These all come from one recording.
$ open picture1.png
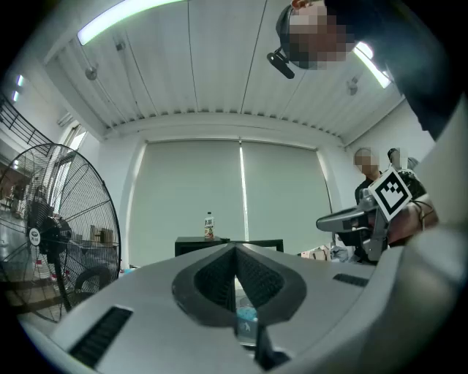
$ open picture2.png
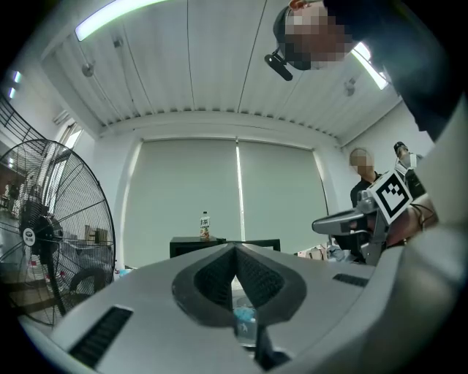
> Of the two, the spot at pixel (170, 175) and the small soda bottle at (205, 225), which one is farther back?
The spot at pixel (170, 175) is the farther one.
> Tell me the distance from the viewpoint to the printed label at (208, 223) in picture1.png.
3.0 feet.
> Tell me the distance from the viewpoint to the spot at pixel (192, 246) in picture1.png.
Roughly 2.4 feet from the viewpoint.
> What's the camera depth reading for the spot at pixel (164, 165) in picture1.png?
That's 5.7 feet.
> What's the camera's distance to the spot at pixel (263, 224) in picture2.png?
Somewhere near 5.4 feet.
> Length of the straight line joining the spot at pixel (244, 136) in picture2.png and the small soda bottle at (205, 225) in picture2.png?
Approximately 5.8 feet.
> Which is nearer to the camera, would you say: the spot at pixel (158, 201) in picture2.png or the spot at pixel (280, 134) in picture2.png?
The spot at pixel (158, 201) in picture2.png, I think.
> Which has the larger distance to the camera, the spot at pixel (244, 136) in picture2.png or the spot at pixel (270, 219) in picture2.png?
Probably the spot at pixel (244, 136) in picture2.png.
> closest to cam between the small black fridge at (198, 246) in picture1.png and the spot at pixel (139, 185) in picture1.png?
It looks like the small black fridge at (198, 246) in picture1.png is nearer.
